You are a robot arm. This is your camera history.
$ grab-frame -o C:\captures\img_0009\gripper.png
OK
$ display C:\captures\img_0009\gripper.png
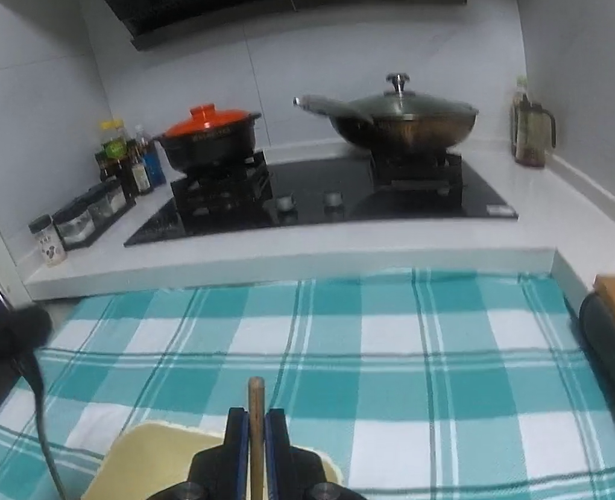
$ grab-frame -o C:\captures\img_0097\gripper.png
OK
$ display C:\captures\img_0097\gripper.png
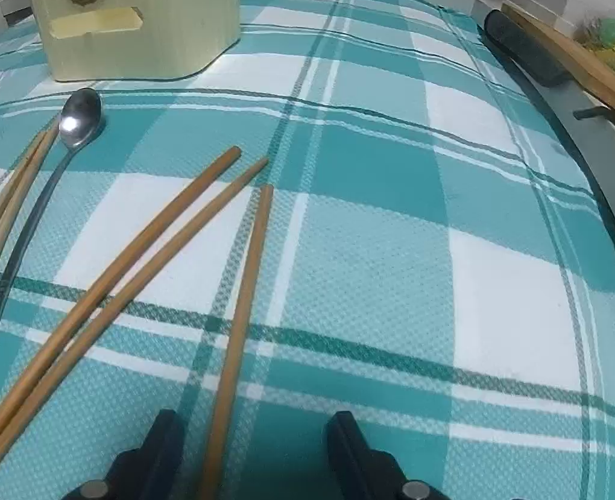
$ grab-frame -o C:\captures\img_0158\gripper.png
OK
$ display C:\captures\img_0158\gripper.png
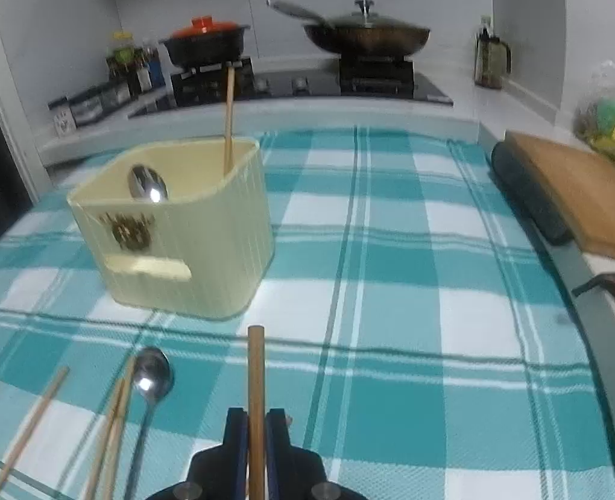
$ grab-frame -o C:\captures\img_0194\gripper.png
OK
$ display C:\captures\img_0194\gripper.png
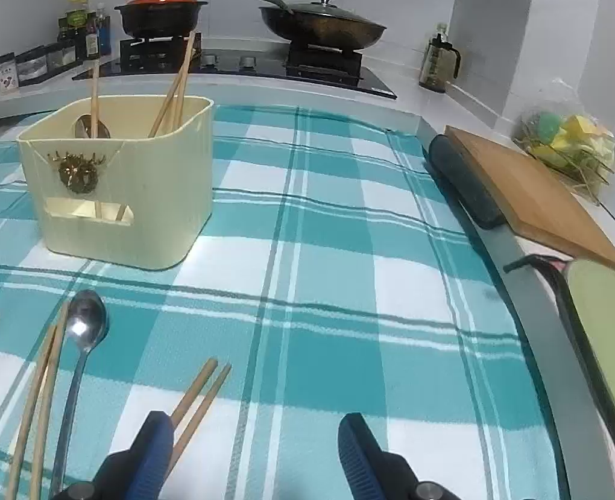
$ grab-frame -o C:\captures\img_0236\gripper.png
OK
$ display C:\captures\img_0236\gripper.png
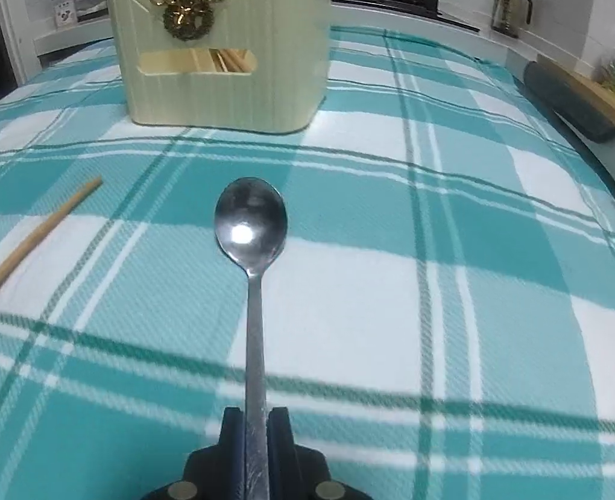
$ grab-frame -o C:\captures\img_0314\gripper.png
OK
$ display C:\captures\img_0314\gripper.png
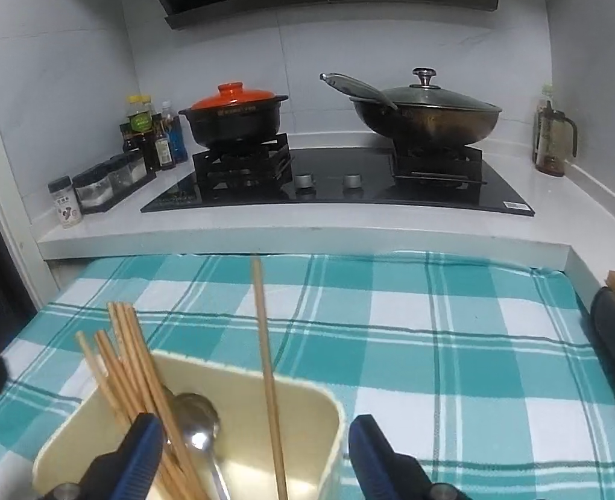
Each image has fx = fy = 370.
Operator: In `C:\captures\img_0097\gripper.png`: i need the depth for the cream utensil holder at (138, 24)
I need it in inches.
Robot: about 8.5 in
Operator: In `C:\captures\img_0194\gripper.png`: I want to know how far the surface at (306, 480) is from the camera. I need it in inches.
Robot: about 7.4 in
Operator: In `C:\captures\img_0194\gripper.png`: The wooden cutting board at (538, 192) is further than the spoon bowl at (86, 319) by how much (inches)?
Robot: about 8.0 in
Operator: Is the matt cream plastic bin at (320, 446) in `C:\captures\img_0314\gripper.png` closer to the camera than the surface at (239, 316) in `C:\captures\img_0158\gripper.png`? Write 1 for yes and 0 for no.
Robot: 1
